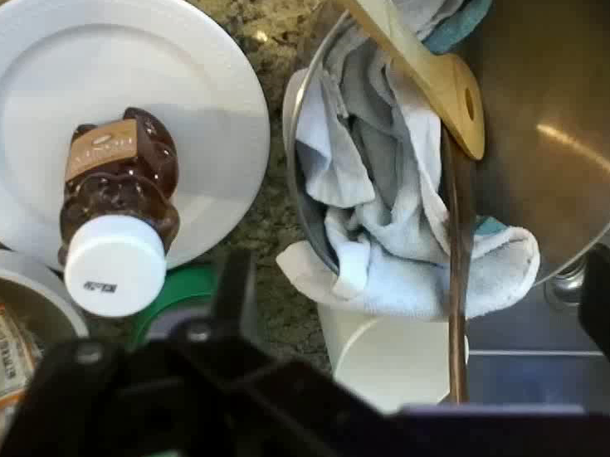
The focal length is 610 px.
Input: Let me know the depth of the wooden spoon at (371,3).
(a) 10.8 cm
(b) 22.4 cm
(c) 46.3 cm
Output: b
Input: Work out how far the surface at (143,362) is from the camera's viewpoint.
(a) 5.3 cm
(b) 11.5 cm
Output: b
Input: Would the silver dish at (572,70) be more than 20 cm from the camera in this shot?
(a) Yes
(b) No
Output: a
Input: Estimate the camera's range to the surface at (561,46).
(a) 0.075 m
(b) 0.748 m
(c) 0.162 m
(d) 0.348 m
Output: d
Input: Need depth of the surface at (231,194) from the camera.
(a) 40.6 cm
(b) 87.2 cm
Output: a
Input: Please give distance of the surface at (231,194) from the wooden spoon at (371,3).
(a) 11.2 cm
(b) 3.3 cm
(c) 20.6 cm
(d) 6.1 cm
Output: c
